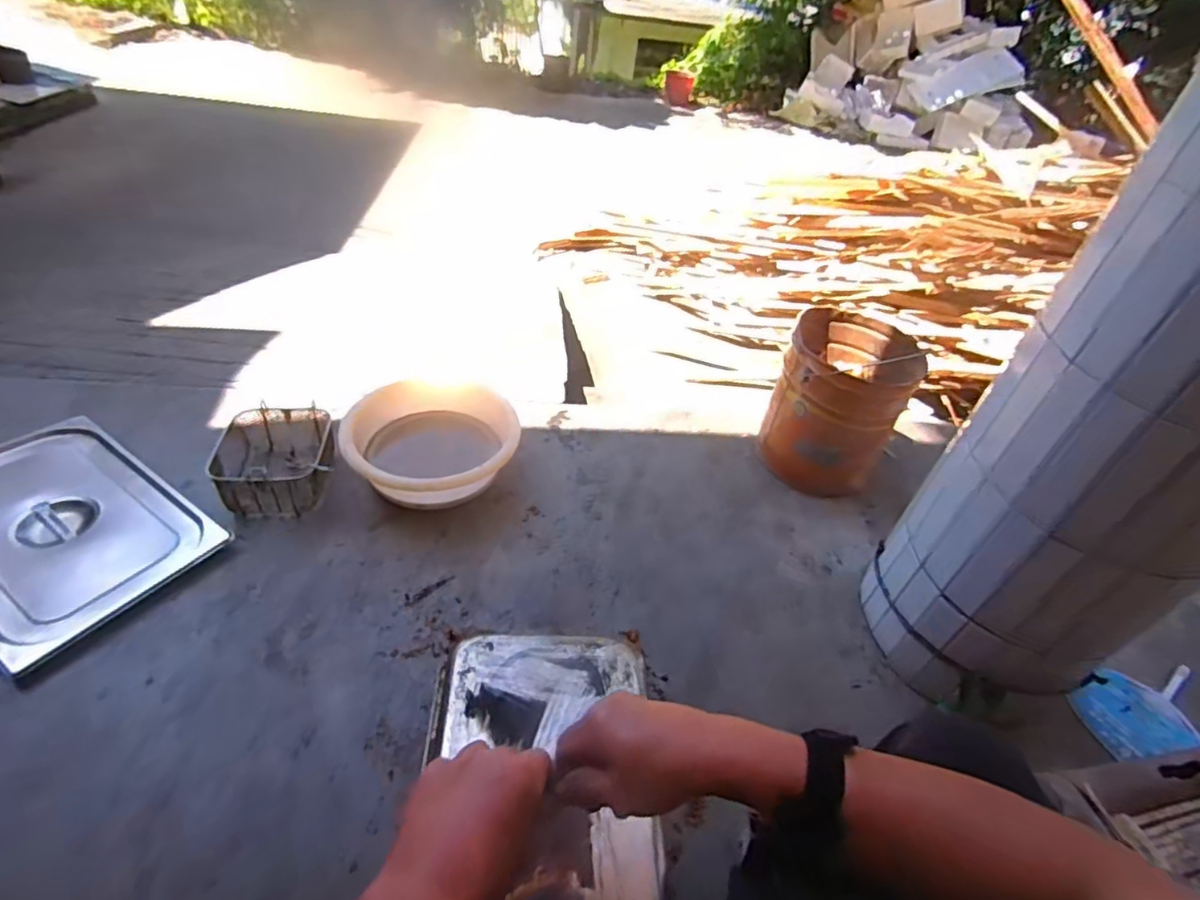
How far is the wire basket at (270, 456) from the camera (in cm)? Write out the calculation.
Opposite edges: (208, 464), (333, 464)
True size ≈ 29.5 cm
Size in the image = 333 − 208 = 125 px
Focal length ≈ 600 px
Distance from the camera = focal length × true size ÷ size in the image = 600 × 29.5 ÷ 125 = 141.6 cm
